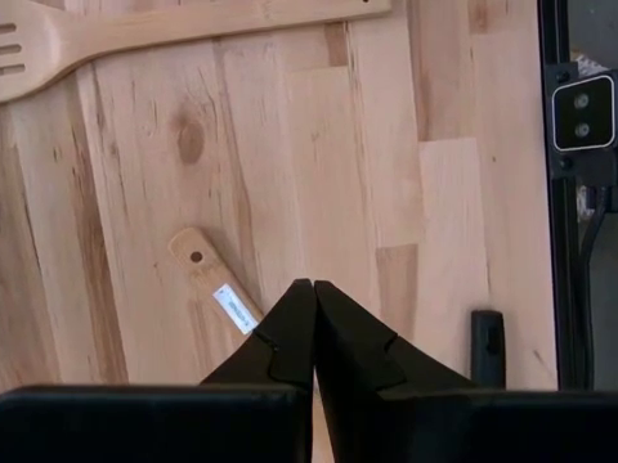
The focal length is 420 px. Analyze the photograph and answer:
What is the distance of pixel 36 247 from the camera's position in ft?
0.853

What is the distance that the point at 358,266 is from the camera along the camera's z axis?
300 mm

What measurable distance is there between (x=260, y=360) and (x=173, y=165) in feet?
0.758

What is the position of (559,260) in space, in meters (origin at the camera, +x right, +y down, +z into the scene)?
(0.185, 0.022, 0.323)

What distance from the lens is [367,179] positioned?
295mm

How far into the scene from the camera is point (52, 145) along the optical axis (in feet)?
0.840

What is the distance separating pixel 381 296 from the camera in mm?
305

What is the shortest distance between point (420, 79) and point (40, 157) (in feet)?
0.851

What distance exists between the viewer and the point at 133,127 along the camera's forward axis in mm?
264

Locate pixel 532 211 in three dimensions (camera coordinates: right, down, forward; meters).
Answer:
(0.163, -0.015, 0.319)

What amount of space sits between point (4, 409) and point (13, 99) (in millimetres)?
285

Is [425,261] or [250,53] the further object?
[425,261]

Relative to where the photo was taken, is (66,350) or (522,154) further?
(522,154)

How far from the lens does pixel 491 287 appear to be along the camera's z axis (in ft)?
1.047

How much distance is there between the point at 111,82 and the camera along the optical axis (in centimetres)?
25.9

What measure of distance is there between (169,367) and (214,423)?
27.6 cm

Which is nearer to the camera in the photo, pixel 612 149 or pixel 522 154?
pixel 612 149

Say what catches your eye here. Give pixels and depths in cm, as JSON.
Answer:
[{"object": "wooden spoon", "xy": [218, 286], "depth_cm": 27.5}, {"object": "slotted wooden spatula", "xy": [53, 46], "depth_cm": 24.5}]
